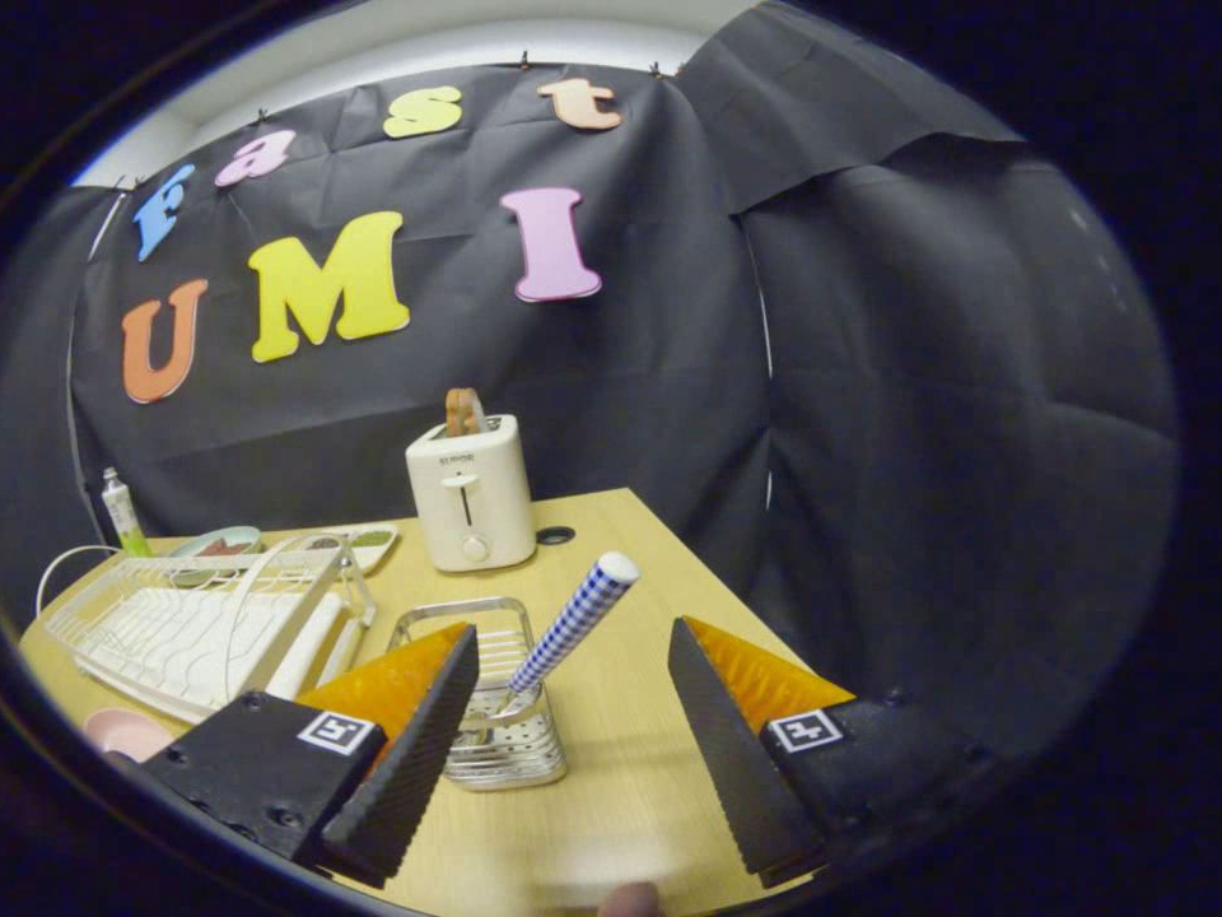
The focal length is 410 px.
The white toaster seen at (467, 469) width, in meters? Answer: 0.122 m
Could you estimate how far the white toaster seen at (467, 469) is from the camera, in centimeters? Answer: 39.6 cm
